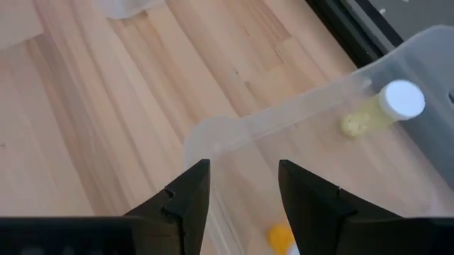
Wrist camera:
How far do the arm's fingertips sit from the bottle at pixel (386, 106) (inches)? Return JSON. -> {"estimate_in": 4.4}
